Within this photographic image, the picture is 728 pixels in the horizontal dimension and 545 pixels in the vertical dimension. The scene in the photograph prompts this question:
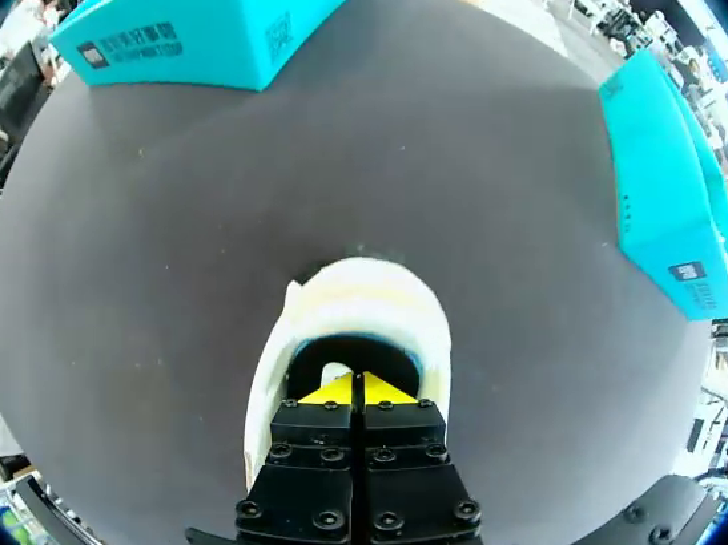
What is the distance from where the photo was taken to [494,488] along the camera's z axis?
0.180 m

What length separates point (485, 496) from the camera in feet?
0.585

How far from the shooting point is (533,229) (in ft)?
0.696

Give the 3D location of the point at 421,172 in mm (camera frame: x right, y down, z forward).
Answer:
(45, -79, 208)

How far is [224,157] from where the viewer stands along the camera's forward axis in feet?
0.642

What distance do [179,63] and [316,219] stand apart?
0.219 metres

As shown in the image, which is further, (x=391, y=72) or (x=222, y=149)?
(x=391, y=72)

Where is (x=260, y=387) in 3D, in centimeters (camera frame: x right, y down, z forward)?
(-4.2, 4.7, 10.2)

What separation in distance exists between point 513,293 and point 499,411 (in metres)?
0.099

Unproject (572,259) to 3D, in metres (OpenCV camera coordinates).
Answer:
(0.200, -0.012, 0.214)

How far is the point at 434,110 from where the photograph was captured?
217 millimetres

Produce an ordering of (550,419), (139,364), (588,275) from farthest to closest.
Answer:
(588,275)
(550,419)
(139,364)

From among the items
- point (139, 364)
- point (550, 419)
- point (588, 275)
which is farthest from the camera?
point (588, 275)

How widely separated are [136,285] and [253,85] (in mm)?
202

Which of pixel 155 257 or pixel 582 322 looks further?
pixel 582 322

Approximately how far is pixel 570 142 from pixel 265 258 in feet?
1.121

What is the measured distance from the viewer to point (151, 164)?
0.621ft

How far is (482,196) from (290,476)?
8.87 inches

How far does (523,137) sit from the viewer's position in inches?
8.84

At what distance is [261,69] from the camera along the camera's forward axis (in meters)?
0.182

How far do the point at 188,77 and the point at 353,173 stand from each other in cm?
20.9

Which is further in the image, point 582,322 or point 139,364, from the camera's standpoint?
point 582,322

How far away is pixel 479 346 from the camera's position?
19.5cm
